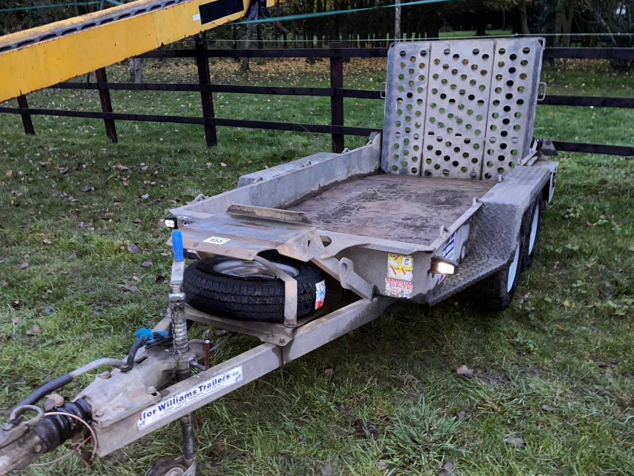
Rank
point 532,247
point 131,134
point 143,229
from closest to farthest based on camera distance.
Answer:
point 532,247
point 143,229
point 131,134

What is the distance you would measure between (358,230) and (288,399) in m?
1.25

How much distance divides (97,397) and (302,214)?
1.25 m

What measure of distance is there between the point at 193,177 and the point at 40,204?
1.87m

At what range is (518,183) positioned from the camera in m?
4.04

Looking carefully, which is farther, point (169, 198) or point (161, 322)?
point (169, 198)

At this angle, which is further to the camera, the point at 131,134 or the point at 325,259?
the point at 131,134

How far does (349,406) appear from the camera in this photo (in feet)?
10.3

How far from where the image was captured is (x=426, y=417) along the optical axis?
303 centimetres

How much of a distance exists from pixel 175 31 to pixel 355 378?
13.7ft

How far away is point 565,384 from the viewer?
331cm

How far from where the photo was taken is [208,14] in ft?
20.6

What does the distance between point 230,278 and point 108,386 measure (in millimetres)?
769

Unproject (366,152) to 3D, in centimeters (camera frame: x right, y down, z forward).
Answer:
(46, -79, 530)

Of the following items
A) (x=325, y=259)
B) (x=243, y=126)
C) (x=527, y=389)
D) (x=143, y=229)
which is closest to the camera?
(x=325, y=259)

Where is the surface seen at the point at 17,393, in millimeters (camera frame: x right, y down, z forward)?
(-1730, 901, 3262)

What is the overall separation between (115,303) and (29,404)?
2335 mm

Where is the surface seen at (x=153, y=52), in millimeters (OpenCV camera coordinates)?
(-2217, -2516, 7767)

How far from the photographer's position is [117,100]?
14.3 m

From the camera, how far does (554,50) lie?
598cm

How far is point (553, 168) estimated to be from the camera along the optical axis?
481cm

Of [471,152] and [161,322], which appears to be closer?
[161,322]

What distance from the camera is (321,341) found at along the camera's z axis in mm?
2747
